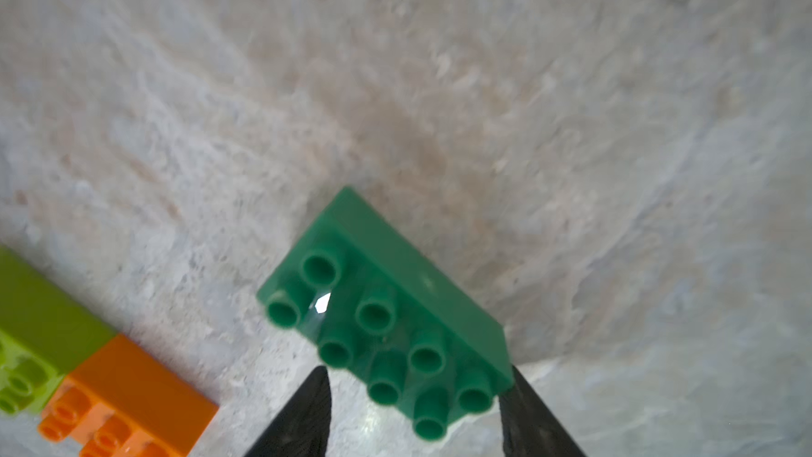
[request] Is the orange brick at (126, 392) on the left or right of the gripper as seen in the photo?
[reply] left
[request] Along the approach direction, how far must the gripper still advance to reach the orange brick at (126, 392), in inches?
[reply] 0.3
